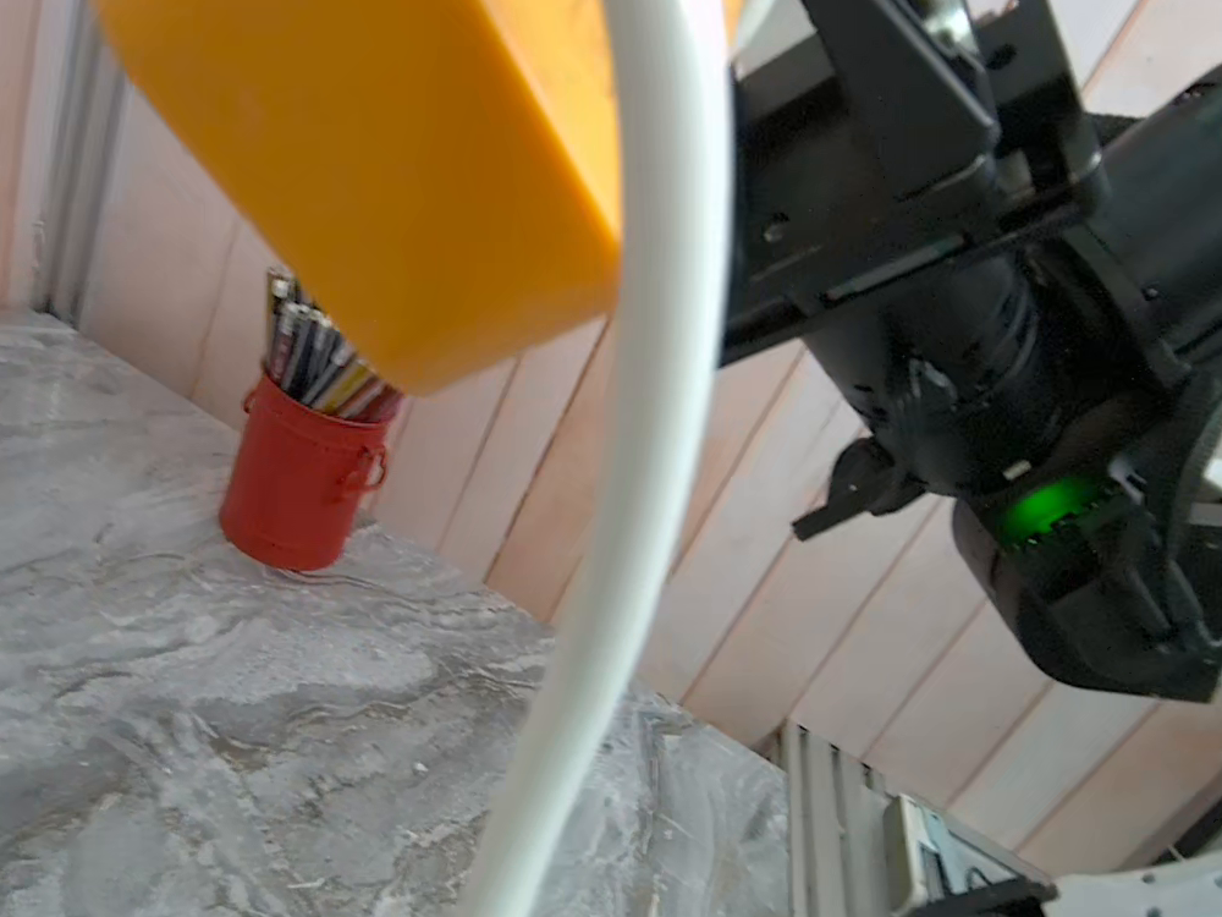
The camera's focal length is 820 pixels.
Measured across, the red bucket comes to 8.2 cm.
The red bucket sits 52.5 cm from the camera.
